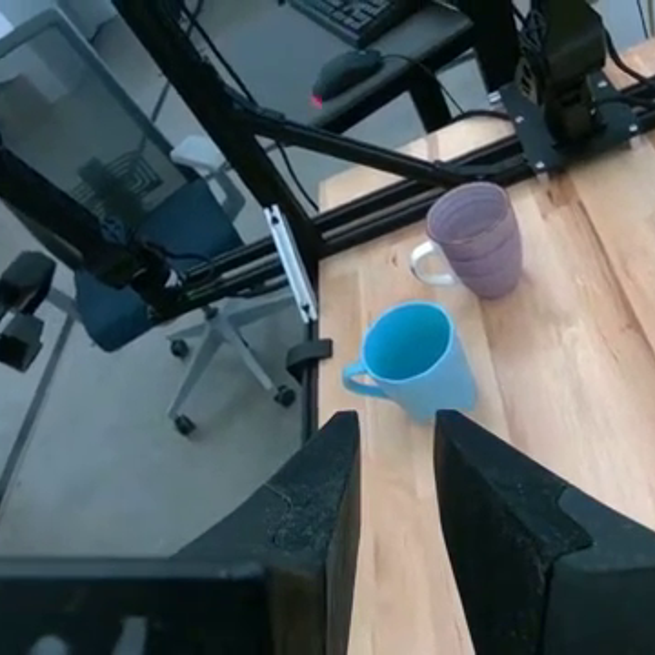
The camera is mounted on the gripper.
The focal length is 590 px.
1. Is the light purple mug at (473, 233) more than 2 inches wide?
yes
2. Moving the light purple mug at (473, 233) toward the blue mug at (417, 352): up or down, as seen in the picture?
down
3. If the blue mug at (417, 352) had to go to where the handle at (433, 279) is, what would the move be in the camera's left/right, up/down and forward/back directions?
right: 1.0 inches, then up: 3.0 inches, then forward: 2.4 inches
